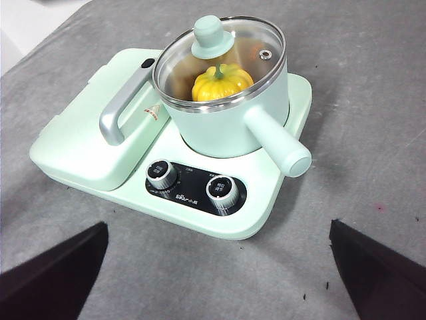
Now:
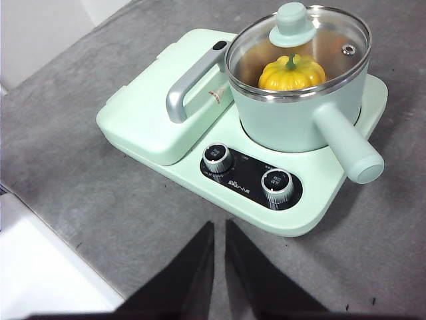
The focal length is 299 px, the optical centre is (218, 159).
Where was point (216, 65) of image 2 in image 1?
[148, 82]
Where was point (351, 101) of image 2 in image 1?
[276, 101]
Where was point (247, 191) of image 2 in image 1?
[195, 202]
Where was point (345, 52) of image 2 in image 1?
[262, 57]
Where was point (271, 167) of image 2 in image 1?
[215, 175]
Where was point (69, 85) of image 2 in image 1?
[0, 122]
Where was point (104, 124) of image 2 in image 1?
[38, 158]
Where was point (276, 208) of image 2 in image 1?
[225, 214]
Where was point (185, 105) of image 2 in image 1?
[121, 126]
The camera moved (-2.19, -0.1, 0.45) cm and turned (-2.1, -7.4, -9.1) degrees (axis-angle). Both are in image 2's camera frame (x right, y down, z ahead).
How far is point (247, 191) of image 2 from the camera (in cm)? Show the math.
Match in image 1: (195, 202)
Lens distortion: small
Without the rotation = (195, 202) rotated by (2.1, 7.4, 9.1) degrees = (228, 190)
Disparity in x = 228 - 247 = -19 px
Pixels from centre = 228 - 218 = 10 px
Depth = (focal length * move right - pixels from centre * move ahead) / disparity = (299 * (-2.19) - 10 * 0.45) / (-19) = (-654.81 - 4.5) / (-19) = -659.31 / (-19) = 34.7 cm
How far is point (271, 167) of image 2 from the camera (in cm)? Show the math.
Match in image 1: (215, 175)
Lens distortion: small
Without the rotation = (215, 175) rotated by (2.1, 7.4, 9.1) degrees = (252, 167)
Disparity in x = 252 - 271 = -19 px
Pixels from centre = 252 - 218 = 34 px
Depth = (focal length * move right - pixels from centre * move ahead) / disparity = (299 * (-2.19) - 34 * 0.45) / (-19) = (-654.81 - 15.3) / (-19) = -670.11 / (-19) = 35.3 cm
